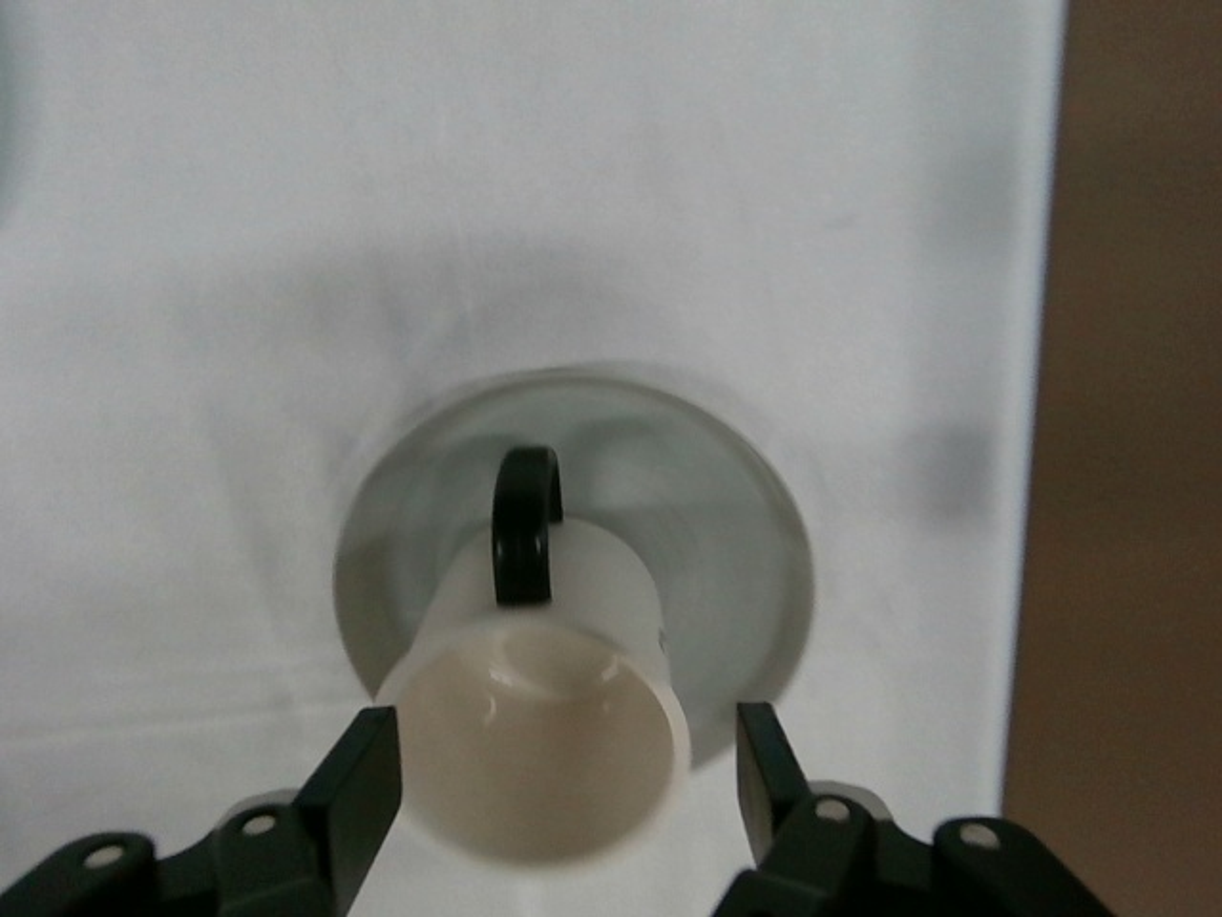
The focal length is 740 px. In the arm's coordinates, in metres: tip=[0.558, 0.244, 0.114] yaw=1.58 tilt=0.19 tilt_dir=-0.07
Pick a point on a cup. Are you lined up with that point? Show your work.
Cup: pixel (545, 740)
Where the gripper would land: (580, 596)
Offset right in the image: about -0.016 m
Offset up in the image: about -0.070 m
Image right, in the arm's axes = (cos(yaw), sin(yaw)) = (cos(1.58), sin(1.58)) = (-0.009, 1.000)
Image up, in the arm's axes = (-sin(yaw), cos(yaw)) = (-1.000, -0.009)
Move = offset right * image right + offset up * image up = -0.016 * (-0.009, 1.000) + (-0.070) * (-1.000, -0.009) = (0.070, -0.015) m
Goal = tip + move = (0.558, 0.244) + (0.070, -0.015) = (0.628, 0.229) m
Distance to move = sqrt(0.070^2 + (-0.015)^2) = 0.072 m
Lined up (within 0.02 m)? 0.072 >= 0.02, so no
